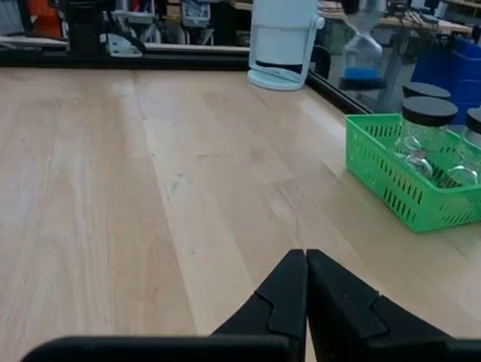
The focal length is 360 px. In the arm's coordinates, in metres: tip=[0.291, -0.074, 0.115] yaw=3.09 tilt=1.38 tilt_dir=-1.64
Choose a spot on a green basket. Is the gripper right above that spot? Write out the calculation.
Green basket: pixel (430, 207)
Going straight down, the gripper lands: below the image
Error right in the image ≈ 0.134 m
Error up in the image ≈ 0.174 m
Image right, in the arm's axes = (cos(yaw), sin(yaw)) = (cos(3.09), sin(3.09)) = (-0.999, 0.052)
Image up, in the arm's axes = (-sin(yaw), cos(yaw)) = (-0.052, -0.999)
Move = error right * image right + error up * image up = 0.134 * (-0.999, 0.052) + 0.174 * (-0.052, -0.999) = (-0.143, -0.167) m
Target = tip + move = (0.291, -0.074) + (-0.143, -0.167) = (0.148, -0.241) m
Length of the move = sqrt((-0.143)^2 + (-0.167)^2) = 0.220 m
Lined up (within 0.02 m)? 0.220 >= 0.02, so no
